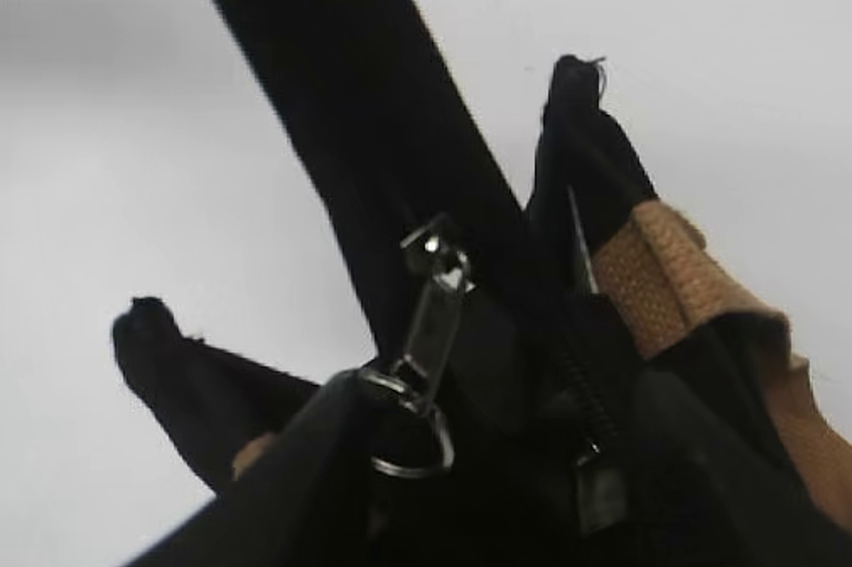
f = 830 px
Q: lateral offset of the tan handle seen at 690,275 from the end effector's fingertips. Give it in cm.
right: 3.2 cm
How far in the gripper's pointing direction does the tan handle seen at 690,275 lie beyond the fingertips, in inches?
1.0 in
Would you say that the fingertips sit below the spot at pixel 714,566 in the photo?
no
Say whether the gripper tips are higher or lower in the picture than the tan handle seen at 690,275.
lower
